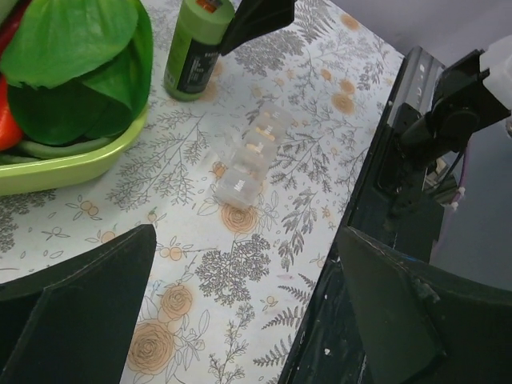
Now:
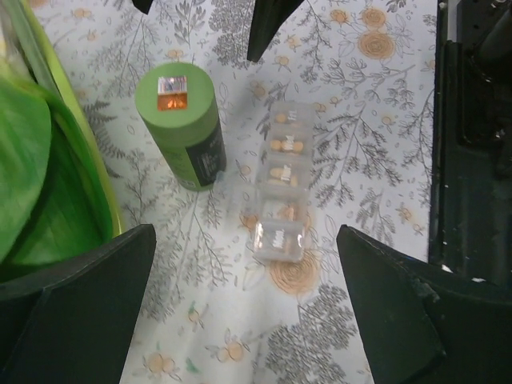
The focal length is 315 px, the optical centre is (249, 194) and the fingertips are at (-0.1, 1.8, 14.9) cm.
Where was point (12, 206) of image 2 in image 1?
[102, 47]
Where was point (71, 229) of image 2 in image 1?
[124, 88]
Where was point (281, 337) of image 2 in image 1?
[213, 257]
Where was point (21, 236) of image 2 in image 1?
[95, 70]
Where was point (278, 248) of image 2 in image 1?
[237, 191]
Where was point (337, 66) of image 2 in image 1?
[314, 103]
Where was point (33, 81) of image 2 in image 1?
out of view
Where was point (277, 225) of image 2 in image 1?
[241, 176]
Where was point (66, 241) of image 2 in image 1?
[120, 92]
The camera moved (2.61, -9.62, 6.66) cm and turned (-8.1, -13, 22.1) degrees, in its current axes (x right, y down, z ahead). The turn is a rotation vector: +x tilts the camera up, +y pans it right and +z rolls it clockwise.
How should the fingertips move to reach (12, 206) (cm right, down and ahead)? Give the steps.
Match in image 1: (102, 47)
Lens distortion: small
With the camera's turn undone = (102, 47) rotated by (8.1, 13, -22.1) degrees = (124, 60)
Disparity in y = 60 - 206 = -146 px
Pixels from centre = 60 - 194 = -134 px
Depth = (focal length · move down - pixels from centre · move ahead) / disparity = (315 · (-9.62) - (-134) · 6.66) / (-146) = (-3030.3 - (-892.44)) / (-146) = -2137.86 / (-146) = 14.6 cm
Right of the camera ≈ -11.2 cm
Down from the camera ≈ 0.5 cm
From the fingertips = (right, down, depth) - fingertips = (-11.2, 0.5, 14.6) - (-0.1, 1.8, 14.9) = (-11.1, -1.3, -0.3) cm
Between the fingers? no
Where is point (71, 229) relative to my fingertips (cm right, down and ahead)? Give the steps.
Match in image 1: (124, 88)
Lens distortion: small
With the camera's turn undone = (124, 88) rotated by (8.1, 13, -22.1) degrees = (158, 88)
Disparity in y = 88 - 229 = -141 px
Pixels from centre = 88 - 194 = -106 px
Depth = (focal length · move down - pixels from centre · move ahead) / disparity = (315 · (-9.62) - (-106) · 6.66) / (-141) = (-3030.3 - (-705.96)) / (-141) = -2324.34 / (-141) = 16.5 cm
Right of the camera = (x - centre x) · depth / focal length = (71 - 249) · 16.5 / 315 = -9.3 cm
Down from the camera = (y - centre y) · depth / focal length = (229 - 194) · 16.5 / 315 = 1.8 cm
From the fingertips = (right, down, depth) - fingertips = (-9.3, 1.8, 16.5) - (-0.1, 1.8, 14.9) = (-9.2, 0.0, 1.6) cm
Between the fingers? no
